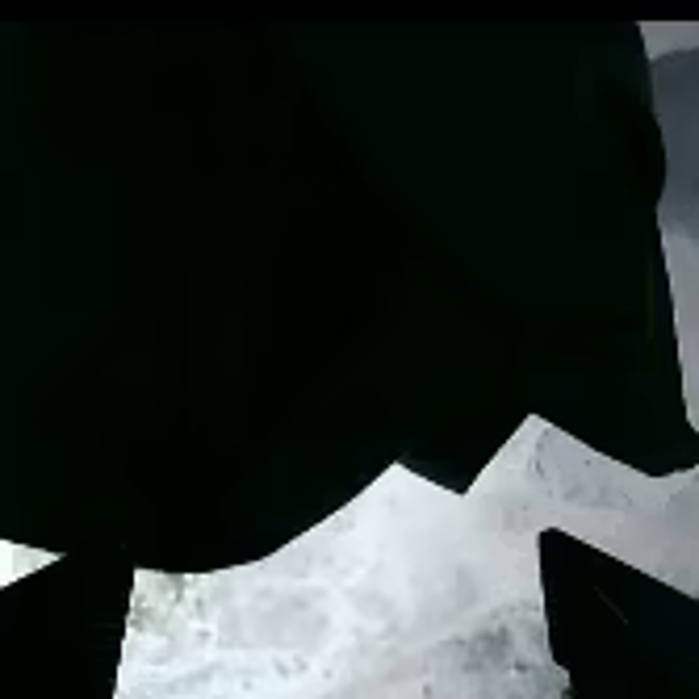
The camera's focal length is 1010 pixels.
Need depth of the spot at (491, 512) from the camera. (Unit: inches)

12.5

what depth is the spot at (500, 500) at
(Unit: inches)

12.6

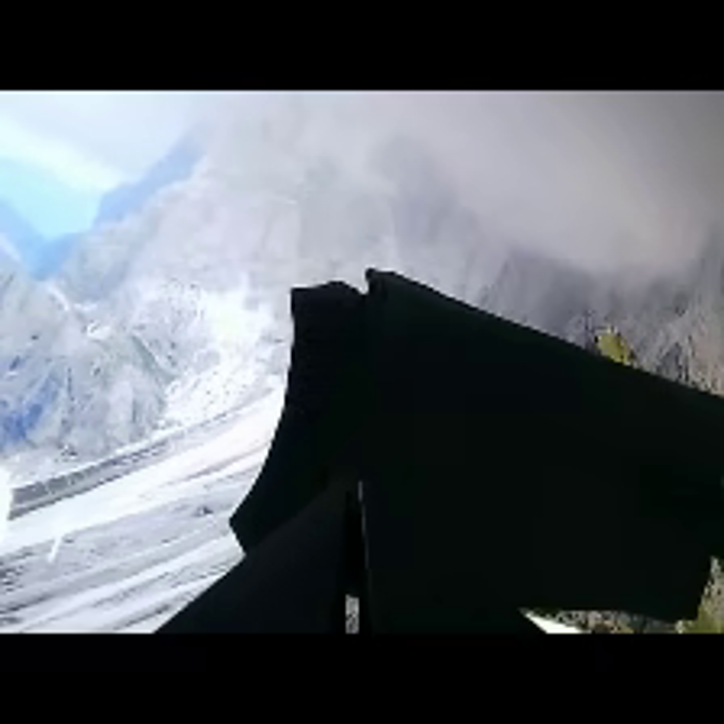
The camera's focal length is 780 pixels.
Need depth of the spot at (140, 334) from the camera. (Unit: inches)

18.1

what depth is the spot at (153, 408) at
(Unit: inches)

18.2

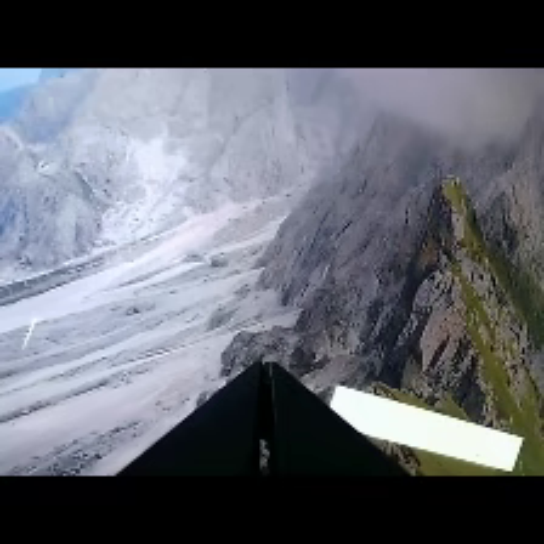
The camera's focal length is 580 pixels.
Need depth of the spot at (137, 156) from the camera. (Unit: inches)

17.6

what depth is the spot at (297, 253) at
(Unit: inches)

19.9

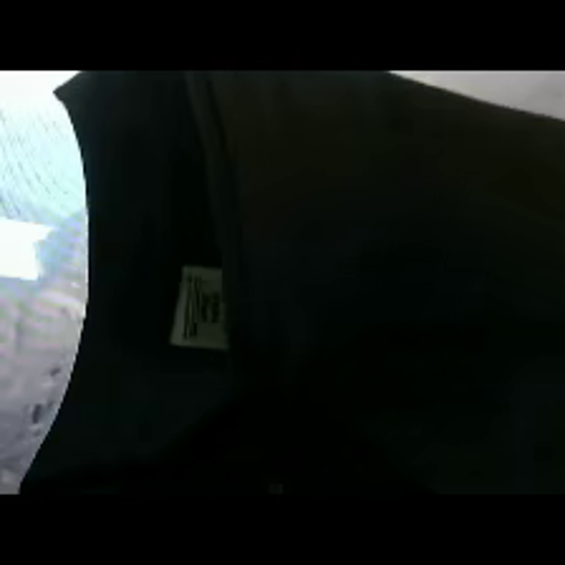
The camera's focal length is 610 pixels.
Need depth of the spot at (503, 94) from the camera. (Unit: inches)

9.2

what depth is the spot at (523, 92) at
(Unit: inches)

9.2

